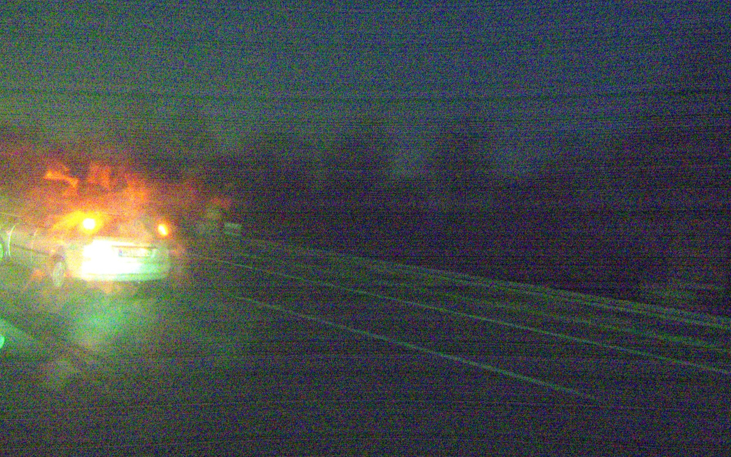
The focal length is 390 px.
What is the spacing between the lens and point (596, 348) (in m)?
7.21

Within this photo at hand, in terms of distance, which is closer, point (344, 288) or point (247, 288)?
point (247, 288)

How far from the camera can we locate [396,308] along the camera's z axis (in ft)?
29.2

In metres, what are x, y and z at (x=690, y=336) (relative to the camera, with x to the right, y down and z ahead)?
(8.35, 2.67, 9.85)

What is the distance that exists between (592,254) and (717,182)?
18.5ft

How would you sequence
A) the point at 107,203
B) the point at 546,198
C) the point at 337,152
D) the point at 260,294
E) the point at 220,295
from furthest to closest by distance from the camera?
the point at 337,152 → the point at 546,198 → the point at 260,294 → the point at 220,295 → the point at 107,203

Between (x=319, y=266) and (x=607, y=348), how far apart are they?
35.0 feet

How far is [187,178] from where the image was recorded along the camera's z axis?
3268 cm

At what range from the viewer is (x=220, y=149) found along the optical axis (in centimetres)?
3306

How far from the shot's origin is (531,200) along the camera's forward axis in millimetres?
19491

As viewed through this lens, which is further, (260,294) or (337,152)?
(337,152)

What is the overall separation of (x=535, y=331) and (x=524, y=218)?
977 cm

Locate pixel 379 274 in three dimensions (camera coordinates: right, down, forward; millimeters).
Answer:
(571, 1806, 15968)

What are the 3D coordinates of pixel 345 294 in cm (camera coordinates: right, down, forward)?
(-51, 162, 999)

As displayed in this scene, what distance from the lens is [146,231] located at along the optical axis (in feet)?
19.1

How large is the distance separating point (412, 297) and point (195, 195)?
23502 mm

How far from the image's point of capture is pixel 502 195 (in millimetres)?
19958

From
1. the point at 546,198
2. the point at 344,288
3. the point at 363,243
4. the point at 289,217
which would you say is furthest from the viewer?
the point at 289,217

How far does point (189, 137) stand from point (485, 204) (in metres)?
24.9

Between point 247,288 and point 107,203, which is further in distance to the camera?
point 247,288

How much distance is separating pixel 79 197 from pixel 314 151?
27.0 metres

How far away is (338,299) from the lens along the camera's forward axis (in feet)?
30.4

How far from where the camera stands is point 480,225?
18591 mm
